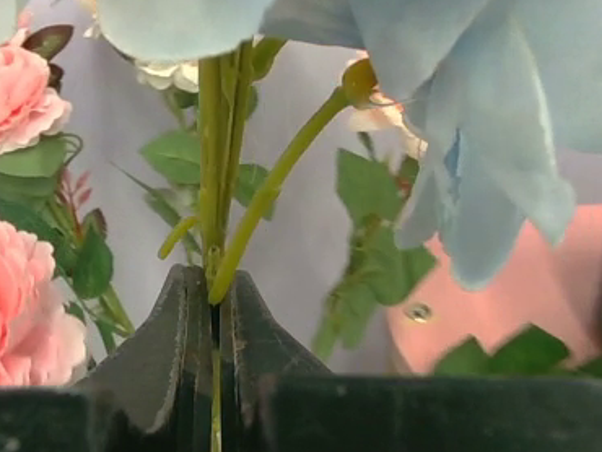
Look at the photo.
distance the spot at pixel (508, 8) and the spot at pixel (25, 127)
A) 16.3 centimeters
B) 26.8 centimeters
B
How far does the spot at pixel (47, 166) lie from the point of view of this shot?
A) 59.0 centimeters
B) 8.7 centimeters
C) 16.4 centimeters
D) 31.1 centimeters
D
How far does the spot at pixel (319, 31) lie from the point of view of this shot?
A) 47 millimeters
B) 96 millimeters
B
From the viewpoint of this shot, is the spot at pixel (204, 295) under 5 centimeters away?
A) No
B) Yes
A
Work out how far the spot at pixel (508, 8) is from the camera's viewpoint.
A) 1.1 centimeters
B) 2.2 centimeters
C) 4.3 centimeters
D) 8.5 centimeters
D
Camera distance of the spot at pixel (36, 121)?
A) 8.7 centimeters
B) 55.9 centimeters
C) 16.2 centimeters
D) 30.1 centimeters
D
